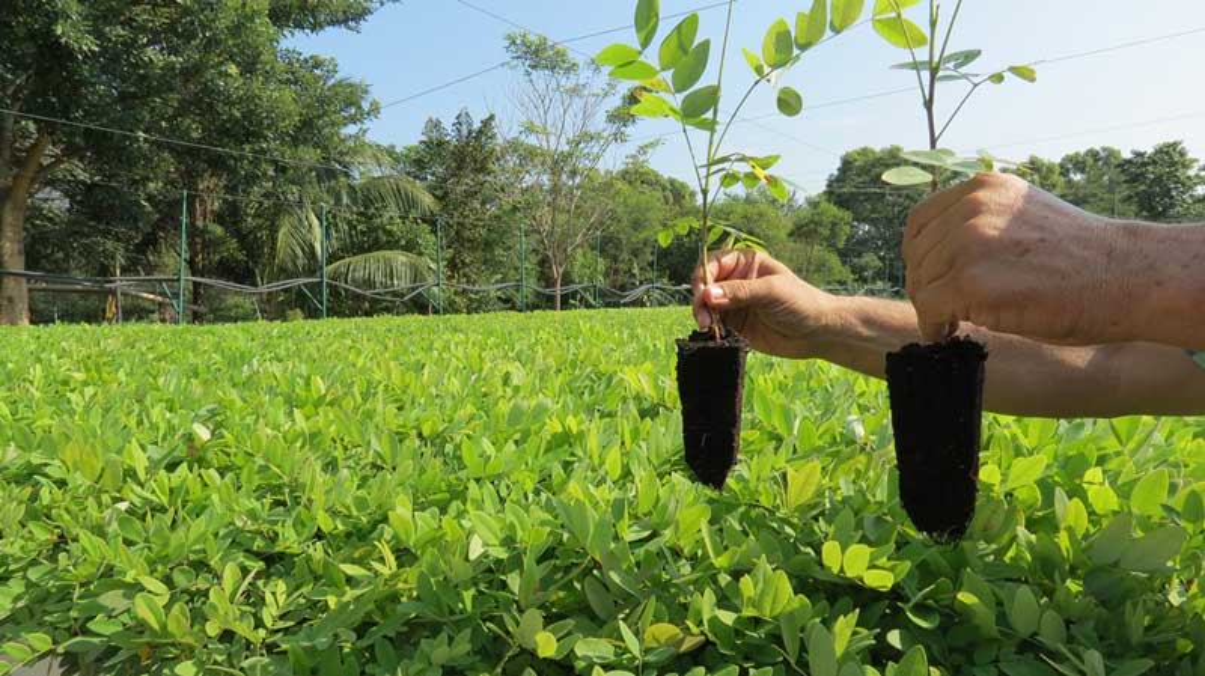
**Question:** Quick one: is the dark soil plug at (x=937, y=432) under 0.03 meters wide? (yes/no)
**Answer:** no

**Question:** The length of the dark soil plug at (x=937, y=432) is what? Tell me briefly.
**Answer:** Estimated 0.120 meters.

